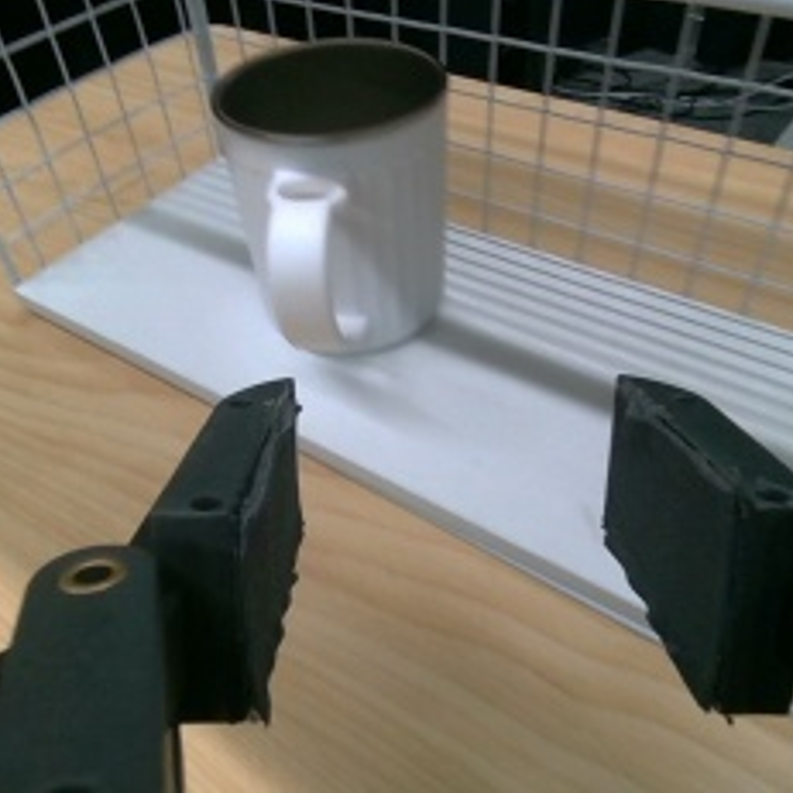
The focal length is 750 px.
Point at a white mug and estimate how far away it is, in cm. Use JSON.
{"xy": [331, 108], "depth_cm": 31.1}
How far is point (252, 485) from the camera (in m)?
0.078
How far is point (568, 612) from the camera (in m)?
0.247
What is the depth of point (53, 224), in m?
0.433
